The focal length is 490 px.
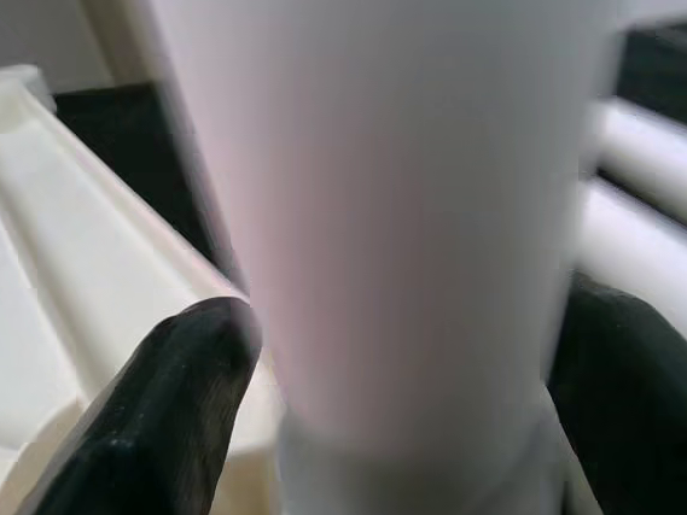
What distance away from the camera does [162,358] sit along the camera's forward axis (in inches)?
2.75

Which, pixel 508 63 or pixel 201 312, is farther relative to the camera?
pixel 201 312

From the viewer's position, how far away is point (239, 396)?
0.084 m

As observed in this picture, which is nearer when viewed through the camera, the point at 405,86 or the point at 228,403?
the point at 405,86

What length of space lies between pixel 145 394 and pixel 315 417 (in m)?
0.024

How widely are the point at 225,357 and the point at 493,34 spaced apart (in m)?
0.059

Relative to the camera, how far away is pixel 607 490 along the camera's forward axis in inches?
2.72

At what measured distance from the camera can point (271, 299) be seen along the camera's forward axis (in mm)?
65

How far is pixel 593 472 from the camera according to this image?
0.071 meters

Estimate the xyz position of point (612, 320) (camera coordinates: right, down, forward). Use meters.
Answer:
(0.039, 0.009, 0.070)

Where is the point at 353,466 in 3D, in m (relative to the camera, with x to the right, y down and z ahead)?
(0.001, 0.030, 0.069)

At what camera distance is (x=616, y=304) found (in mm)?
73

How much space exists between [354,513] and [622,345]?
0.149ft

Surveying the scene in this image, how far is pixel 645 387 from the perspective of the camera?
0.210ft

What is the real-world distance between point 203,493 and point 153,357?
0.021 meters

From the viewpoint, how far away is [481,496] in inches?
2.82

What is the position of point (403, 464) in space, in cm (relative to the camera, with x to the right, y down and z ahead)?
(0.8, 2.9, 6.7)

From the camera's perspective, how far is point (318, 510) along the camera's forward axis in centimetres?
7.6
